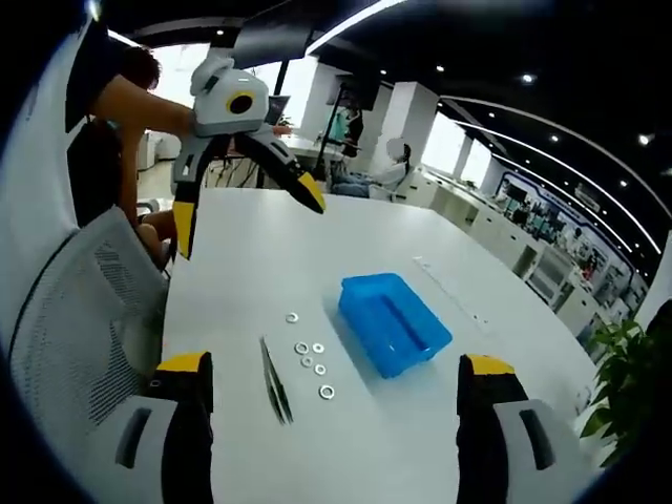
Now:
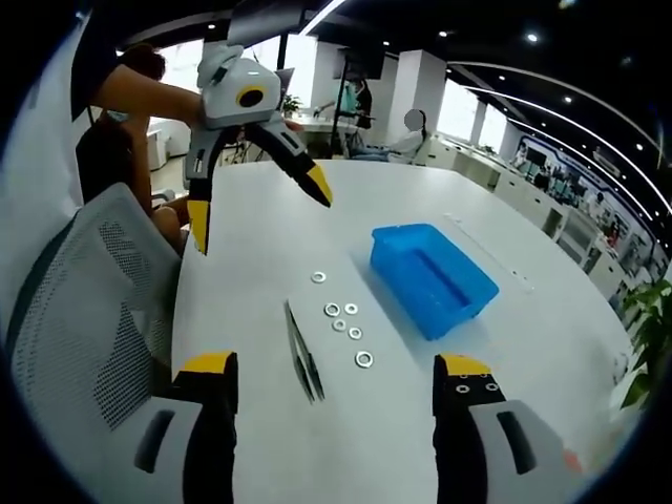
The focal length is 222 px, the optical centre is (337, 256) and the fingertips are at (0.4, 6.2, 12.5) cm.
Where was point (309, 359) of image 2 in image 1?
[281, 389]
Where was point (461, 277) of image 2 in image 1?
[419, 324]
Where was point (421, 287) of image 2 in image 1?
[381, 332]
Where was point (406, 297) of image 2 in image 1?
[367, 340]
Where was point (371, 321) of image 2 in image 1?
[334, 360]
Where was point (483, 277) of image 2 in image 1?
[438, 325]
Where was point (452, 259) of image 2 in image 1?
[412, 307]
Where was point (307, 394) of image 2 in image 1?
[278, 418]
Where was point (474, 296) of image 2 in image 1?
[429, 342]
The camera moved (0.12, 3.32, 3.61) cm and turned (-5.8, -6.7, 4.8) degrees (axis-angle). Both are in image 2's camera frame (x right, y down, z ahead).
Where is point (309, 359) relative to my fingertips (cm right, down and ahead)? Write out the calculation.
Same point in image 1: (281, 389)
Lens distortion: too large to triangulate
Estimated depth: about 20.3 cm
Right of the camera: about -2.7 cm
Down from the camera: about 10.2 cm
Offset = (right, down, depth) - fingertips = (-2.7, 10.2, 20.3) - (0.4, 6.2, 12.5) = (-3.1, 4.0, 7.8) cm
Is that point where the fingertips would close? no
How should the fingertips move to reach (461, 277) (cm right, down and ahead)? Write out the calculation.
Same point in image 1: (419, 324)
Lens distortion: too large to triangulate
Estimated depth: about 29.8 cm
Right of the camera: about 18.8 cm
Down from the camera: about 3.2 cm
Offset = (right, down, depth) - fingertips = (18.8, 3.2, 29.8) - (0.4, 6.2, 12.5) = (18.4, -3.0, 17.3) cm
Is that point where the fingertips would close? no
